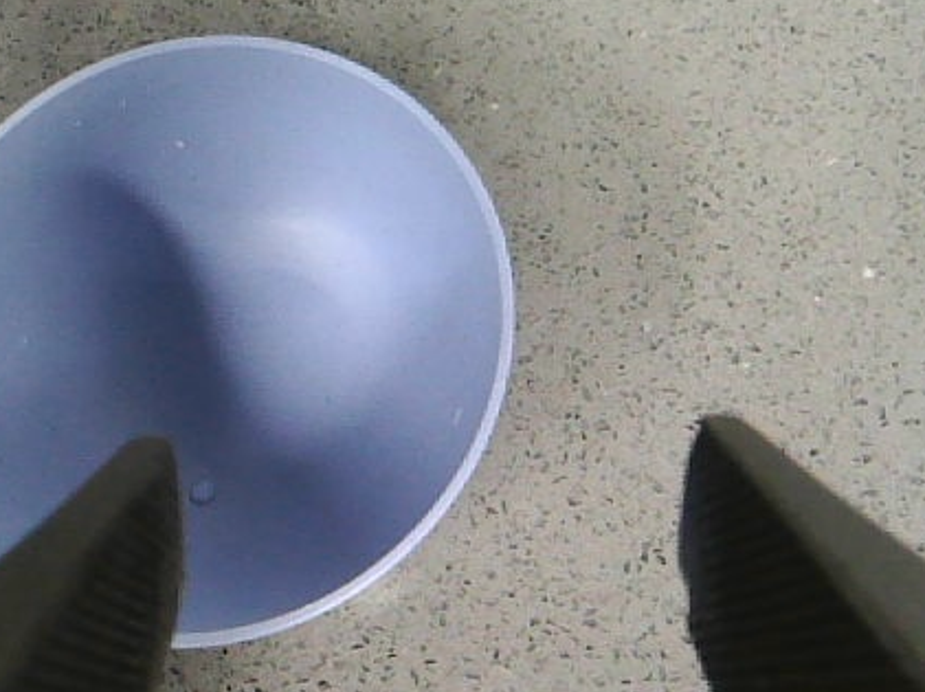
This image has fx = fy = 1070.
Prompt: Gripper pointing at the light-blue bowl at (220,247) with under 1 inch of offset from its axis?
Response: no

Prompt: Is the light-blue bowl beyond where the jaws end up after a 5 inches advance along their pointing direction?
Response: yes

